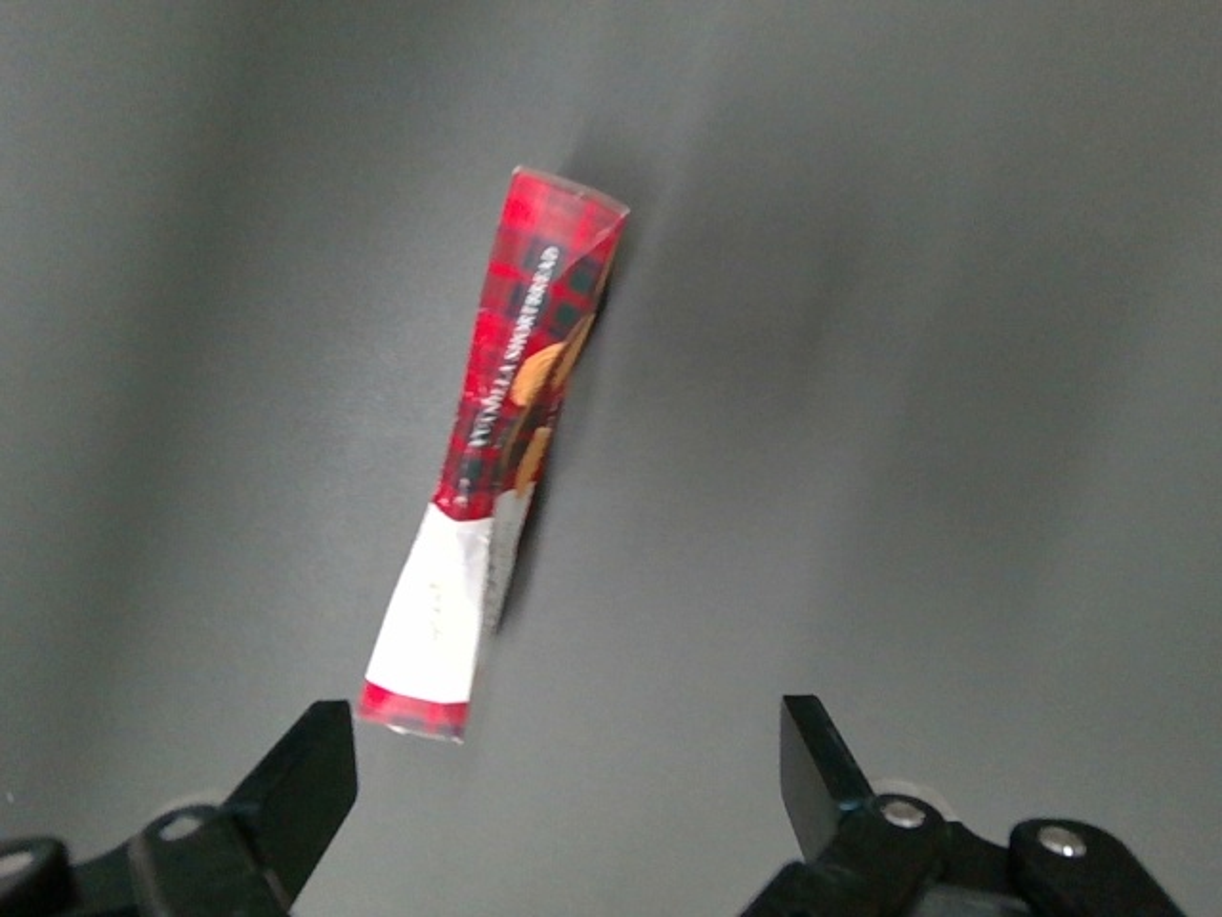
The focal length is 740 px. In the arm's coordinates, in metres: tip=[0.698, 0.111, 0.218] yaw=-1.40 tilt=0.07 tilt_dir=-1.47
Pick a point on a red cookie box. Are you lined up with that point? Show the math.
Red cookie box: pixel (499, 447)
Where the gripper would land: (561, 503)
Offset right in the image ≈ -0.021 m
Offset up in the image ≈ 0.043 m
Image right, in the arm's axes = (cos(yaw), sin(yaw)) = (cos(-1.40), sin(-1.40)) = (0.170, -0.985)
Image up, in the arm's axes = (-sin(yaw), cos(yaw)) = (0.985, 0.170)
Move = offset right * image right + offset up * image up = -0.021 * (0.170, -0.985) + 0.043 * (0.985, 0.170) = (0.039, 0.028) m
Target = tip + move = (0.698, 0.111) + (0.039, 0.028) = (0.737, 0.139) m
Distance to move = sqrt(0.039^2 + 0.028^2) = 0.048 m
Lined up (within 0.02 m)? 0.048 >= 0.02, so no
